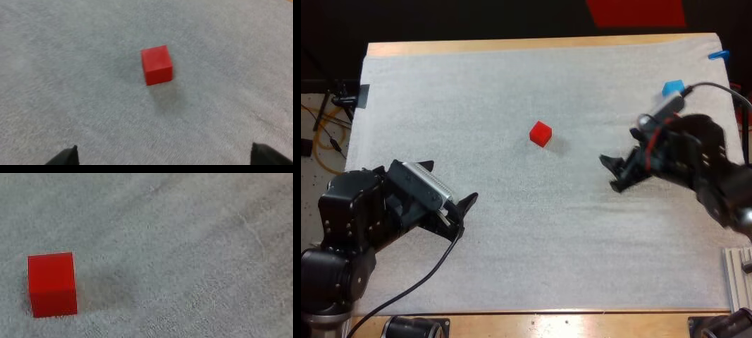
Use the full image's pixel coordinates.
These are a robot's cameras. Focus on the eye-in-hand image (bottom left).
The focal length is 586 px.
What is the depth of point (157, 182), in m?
0.58
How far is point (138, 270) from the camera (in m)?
0.52
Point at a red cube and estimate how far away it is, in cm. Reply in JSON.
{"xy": [53, 284], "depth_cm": 46.5}
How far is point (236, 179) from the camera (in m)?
0.57
